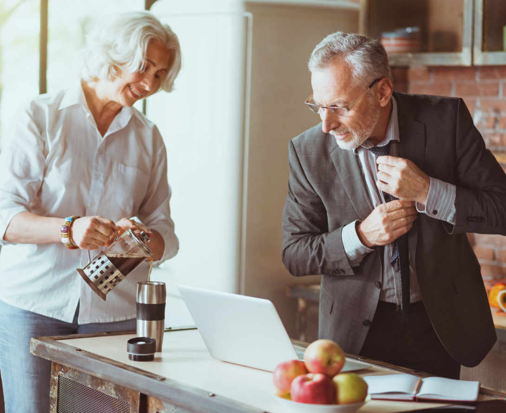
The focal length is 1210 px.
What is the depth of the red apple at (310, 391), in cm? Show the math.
Endpoints: (290, 389), (335, 389)
True size ≈ 9.0 cm
Size in the image = 335 − 290 = 45 px
Depth = focal length × true size ÷ size in the image = 1210 × 9.0 ÷ 45 = 242.0 cm
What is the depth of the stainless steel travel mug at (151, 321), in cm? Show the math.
Endpoints: (160, 282), (156, 352)
True size ≈ 17.0 cm
Size in the image = √((160 − 156)² + (352 − 282)²) = 70 px
Depth = focal length × true size ÷ size in the image = 1210 × 17.0 ÷ 70 = 293.9 cm
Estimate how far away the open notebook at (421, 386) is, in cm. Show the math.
Endpoints: (367, 385), (479, 390)
True size ≈ 24.1 cm
Size in the image = √((479 − 367)² + (390 − 385)²) = 112 px
Depth = focal length × true size ÷ size in the image = 1210 × 24.1 ÷ 112 = 260.4 cm
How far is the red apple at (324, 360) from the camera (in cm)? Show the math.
Endpoints: (303, 358), (345, 358)
True size ≈ 8.7 cm
Size in the image = 345 − 303 = 42 px
Depth = focal length × true size ÷ size in the image = 1210 × 8.7 ÷ 42 = 250.6 cm
